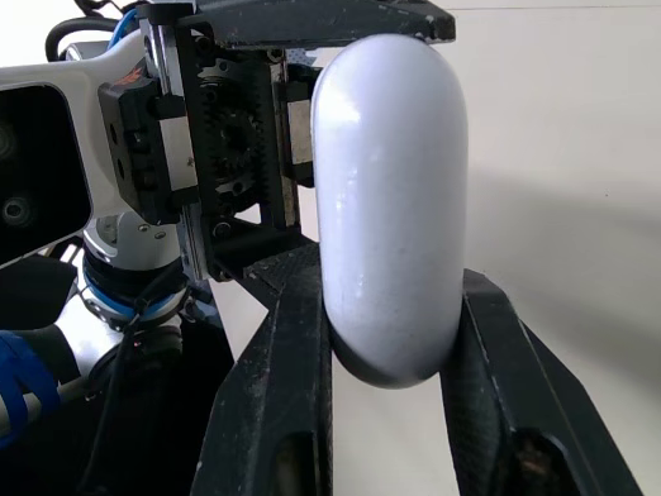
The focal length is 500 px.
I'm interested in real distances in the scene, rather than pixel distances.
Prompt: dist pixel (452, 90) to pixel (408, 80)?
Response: 7 millimeters

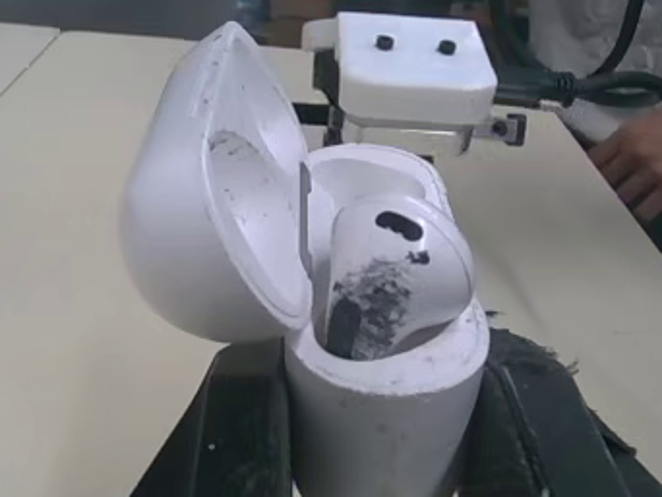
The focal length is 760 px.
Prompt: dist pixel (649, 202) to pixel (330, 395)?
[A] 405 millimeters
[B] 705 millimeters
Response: [B]

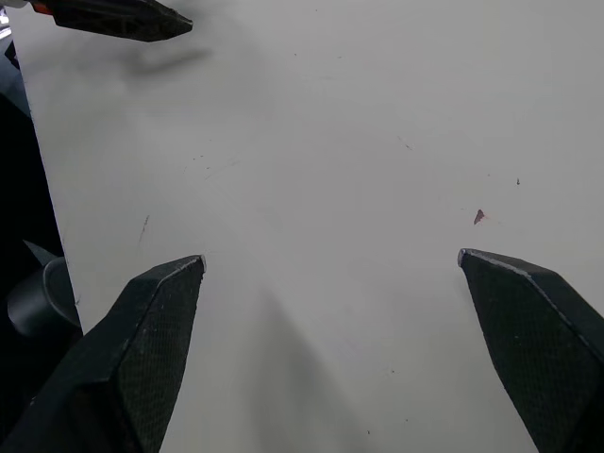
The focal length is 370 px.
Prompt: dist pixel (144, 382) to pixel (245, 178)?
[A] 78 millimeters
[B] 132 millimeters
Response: [B]

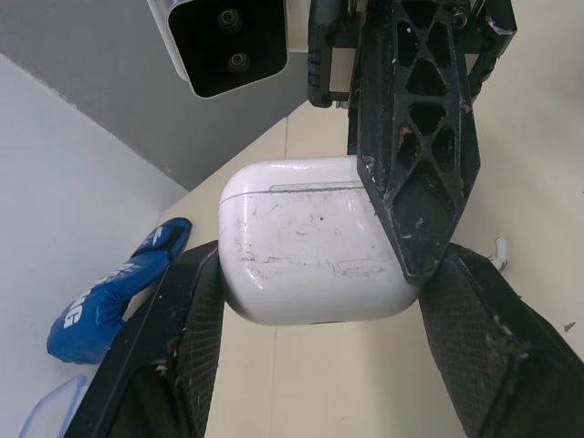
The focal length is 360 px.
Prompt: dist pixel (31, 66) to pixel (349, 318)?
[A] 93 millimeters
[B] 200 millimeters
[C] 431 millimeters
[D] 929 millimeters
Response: [D]

